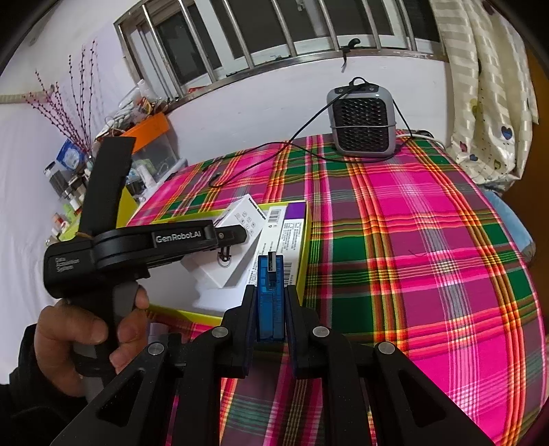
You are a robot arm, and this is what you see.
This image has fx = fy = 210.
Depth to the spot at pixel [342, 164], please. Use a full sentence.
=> The z-distance from the camera to the spot at pixel [342, 164] is 35.3 cm.
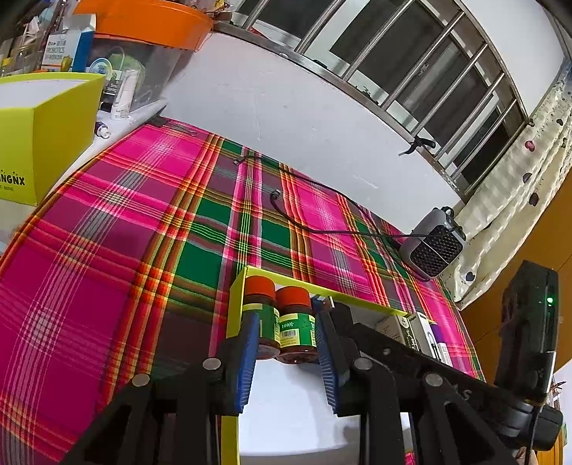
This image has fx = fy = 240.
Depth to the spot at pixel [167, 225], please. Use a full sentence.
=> The z-distance from the camera to the spot at pixel [167, 225] is 20.4 cm.
